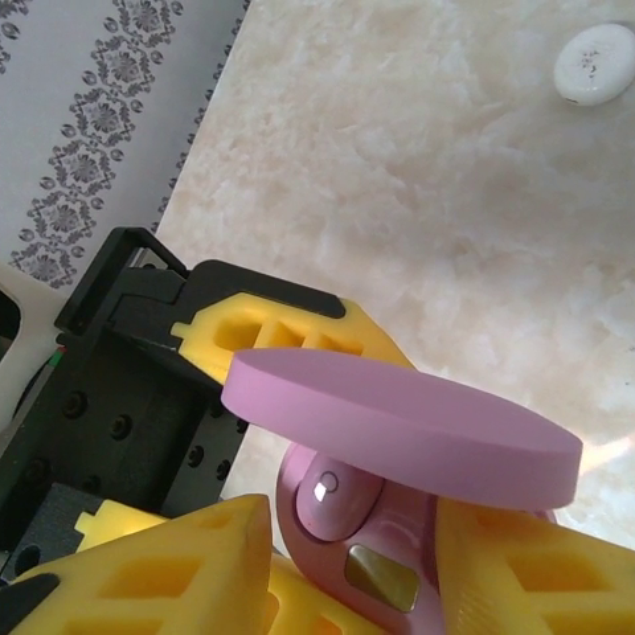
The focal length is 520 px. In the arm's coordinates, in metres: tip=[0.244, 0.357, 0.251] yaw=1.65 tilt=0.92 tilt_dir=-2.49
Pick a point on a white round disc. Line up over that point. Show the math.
White round disc: at (598, 62)
Where the gripper would land: (378, 516)
Gap right in the picture ≈ 0.033 m
Gap up in the picture ≈ 0.245 m
Picture right, in the arm's axes = (cos(yaw), sin(yaw)) = (cos(1.65), sin(1.65)) = (-0.079, 0.997)
Picture up, in the arm's axes = (-sin(yaw), cos(yaw)) = (-0.997, -0.079)
Move = gap right * picture right + gap up * picture up = 0.033 * (-0.079, 0.997) + 0.245 * (-0.997, -0.079) = (-0.247, 0.014) m
Target = tip + move = (0.244, 0.357) + (-0.247, 0.014) = (-0.003, 0.371) m
Length of the move = sqrt((-0.247)^2 + 0.014^2) = 0.247 m
Lined up to begin with (within 0.02 m)? 0.247 >= 0.02, so no
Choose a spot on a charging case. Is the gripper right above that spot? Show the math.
Charging case: at (404, 430)
Where the gripper would land: (378, 516)
Gap right in the picture ≈ 0.024 m
Gap up in the picture ≈ 0.013 m
Picture right, in the arm's axes = (cos(yaw), sin(yaw)) = (cos(1.65), sin(1.65)) = (-0.079, 0.997)
Picture up, in the arm's axes = (-sin(yaw), cos(yaw)) = (-0.997, -0.079)
Move = gap right * picture right + gap up * picture up = 0.024 * (-0.079, 0.997) + 0.013 * (-0.997, -0.079) = (-0.015, 0.023) m
Target = tip + move = (0.244, 0.357) + (-0.015, 0.023) = (0.229, 0.380) m
Length of the move = sqrt((-0.015)^2 + 0.023^2) = 0.027 m
Lined up (within 0.02 m)? 0.027 >= 0.02, so no
